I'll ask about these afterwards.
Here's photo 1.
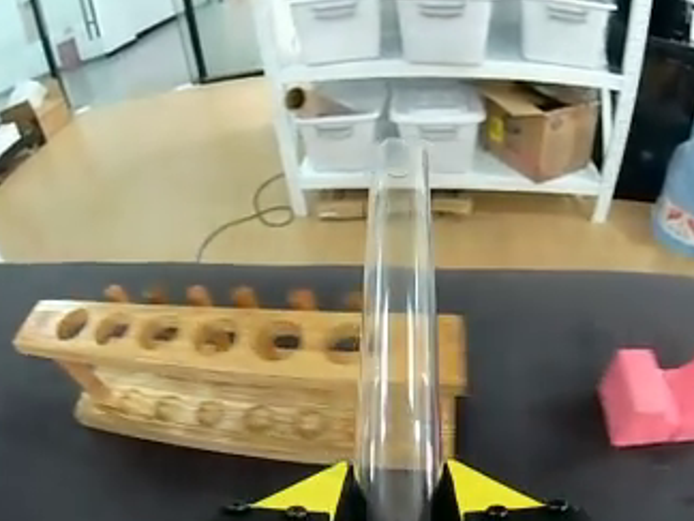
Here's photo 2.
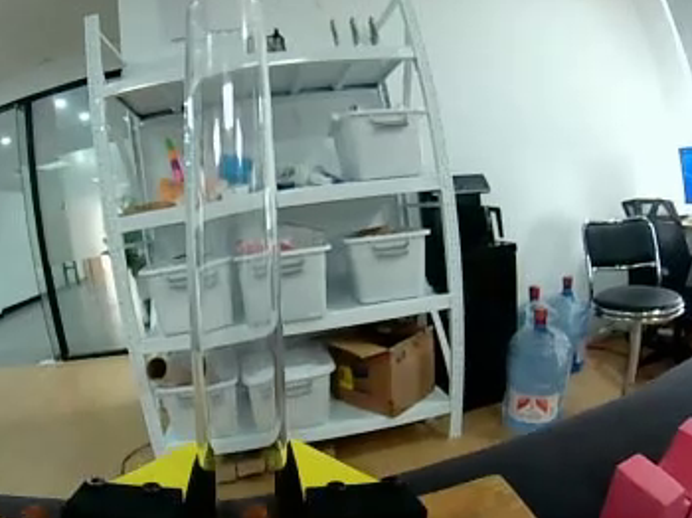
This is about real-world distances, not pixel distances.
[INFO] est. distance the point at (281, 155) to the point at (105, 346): 2352 mm
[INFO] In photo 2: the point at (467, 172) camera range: 1909 mm
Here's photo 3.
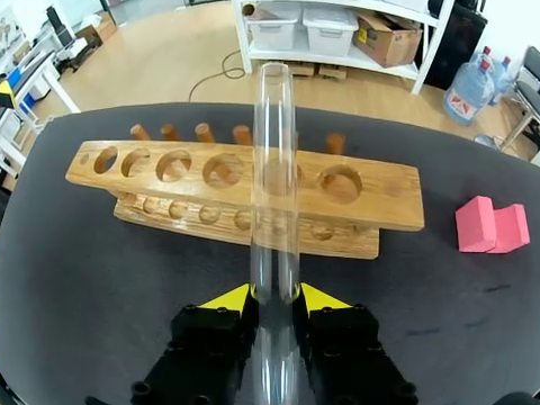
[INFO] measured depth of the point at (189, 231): 186 mm
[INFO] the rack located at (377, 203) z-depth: 105 mm
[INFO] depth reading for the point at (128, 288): 180 mm
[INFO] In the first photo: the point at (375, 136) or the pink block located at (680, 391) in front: The pink block located at (680, 391)
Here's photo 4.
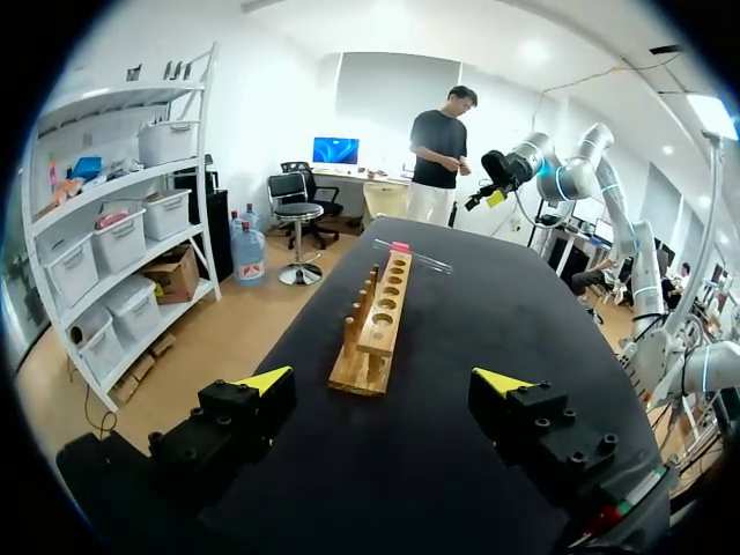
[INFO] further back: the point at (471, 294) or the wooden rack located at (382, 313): The point at (471, 294)
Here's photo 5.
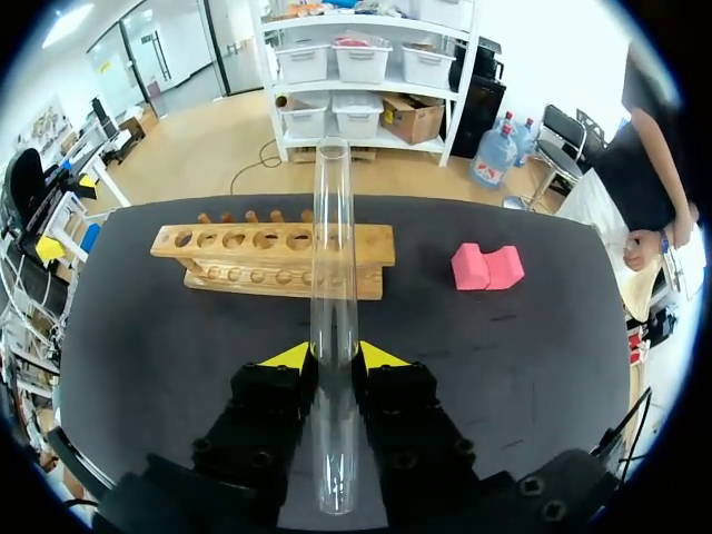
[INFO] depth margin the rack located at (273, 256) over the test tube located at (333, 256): 78 mm
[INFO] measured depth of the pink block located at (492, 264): 242 mm
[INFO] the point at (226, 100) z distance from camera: 2365 mm
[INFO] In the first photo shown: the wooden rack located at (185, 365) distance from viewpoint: 181 mm
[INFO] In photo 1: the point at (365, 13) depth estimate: 1190 mm
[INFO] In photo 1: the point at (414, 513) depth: 93 mm
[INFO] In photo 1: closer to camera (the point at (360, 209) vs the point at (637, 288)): The point at (637, 288)
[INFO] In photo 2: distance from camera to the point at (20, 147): 2589 mm
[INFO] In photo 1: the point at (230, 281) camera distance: 345 mm
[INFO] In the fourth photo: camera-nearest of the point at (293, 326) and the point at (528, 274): The point at (293, 326)
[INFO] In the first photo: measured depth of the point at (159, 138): 2577 mm
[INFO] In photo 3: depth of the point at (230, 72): 1467 mm
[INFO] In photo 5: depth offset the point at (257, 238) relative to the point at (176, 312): -47 mm
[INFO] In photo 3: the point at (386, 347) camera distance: 146 mm
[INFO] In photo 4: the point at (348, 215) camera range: 3014 mm
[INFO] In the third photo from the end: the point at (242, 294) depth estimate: 96 mm
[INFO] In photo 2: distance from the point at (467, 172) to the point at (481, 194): 134 mm
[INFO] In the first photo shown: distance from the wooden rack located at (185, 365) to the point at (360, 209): 1517 mm
